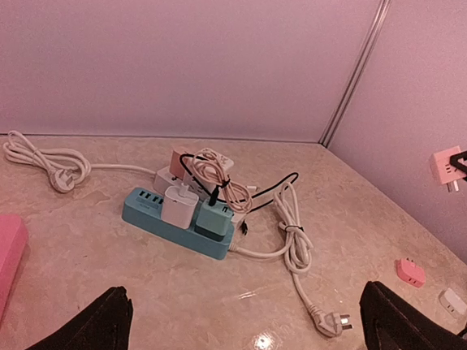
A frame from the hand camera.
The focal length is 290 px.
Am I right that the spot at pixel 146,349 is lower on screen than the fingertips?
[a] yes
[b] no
a
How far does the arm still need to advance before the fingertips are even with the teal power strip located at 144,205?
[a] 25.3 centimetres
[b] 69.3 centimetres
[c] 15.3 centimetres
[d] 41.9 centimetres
a
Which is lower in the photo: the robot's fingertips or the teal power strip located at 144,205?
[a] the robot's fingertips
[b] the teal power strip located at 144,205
a
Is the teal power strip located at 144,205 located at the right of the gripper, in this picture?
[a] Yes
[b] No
b
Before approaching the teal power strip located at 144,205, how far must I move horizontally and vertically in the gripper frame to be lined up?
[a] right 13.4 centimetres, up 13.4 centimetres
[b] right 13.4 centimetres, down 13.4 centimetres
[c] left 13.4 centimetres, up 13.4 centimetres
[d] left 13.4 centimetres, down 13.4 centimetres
d
